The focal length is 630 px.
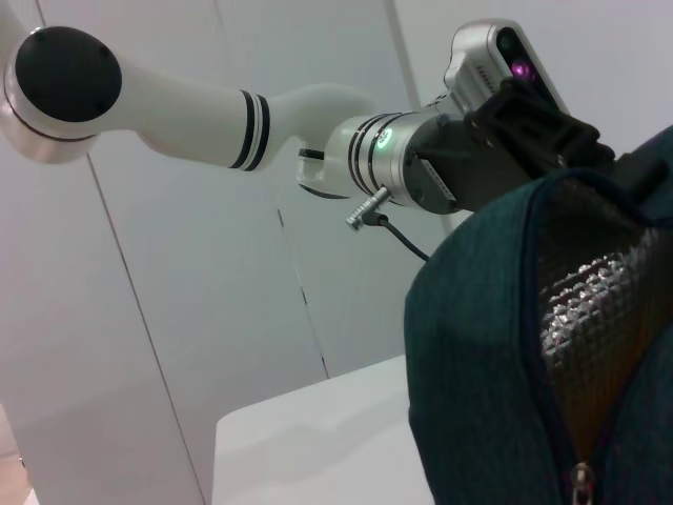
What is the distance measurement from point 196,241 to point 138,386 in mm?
342

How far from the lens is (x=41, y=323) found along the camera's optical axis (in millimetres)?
1365

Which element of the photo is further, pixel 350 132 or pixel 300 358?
pixel 300 358

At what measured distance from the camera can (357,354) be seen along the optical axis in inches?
54.36

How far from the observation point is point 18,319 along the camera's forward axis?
1.356m

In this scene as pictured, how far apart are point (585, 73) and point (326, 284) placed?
0.754m

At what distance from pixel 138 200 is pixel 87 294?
22.8cm

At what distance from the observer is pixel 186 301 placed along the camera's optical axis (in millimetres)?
1383

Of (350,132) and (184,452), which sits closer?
(350,132)

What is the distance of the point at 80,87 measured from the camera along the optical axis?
0.394 metres

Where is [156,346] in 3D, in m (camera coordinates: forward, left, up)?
(1.392, 0.408, -0.201)

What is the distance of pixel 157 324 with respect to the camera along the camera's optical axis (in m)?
1.387

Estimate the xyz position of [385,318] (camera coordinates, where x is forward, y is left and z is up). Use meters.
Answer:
(1.368, -0.090, -0.138)

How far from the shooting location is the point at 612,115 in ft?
2.368

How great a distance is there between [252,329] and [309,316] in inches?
5.04

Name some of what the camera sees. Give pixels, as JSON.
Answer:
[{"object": "bag", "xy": [483, 315]}]

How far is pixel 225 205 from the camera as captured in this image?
1.362 m

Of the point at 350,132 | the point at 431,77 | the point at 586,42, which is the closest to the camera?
the point at 350,132
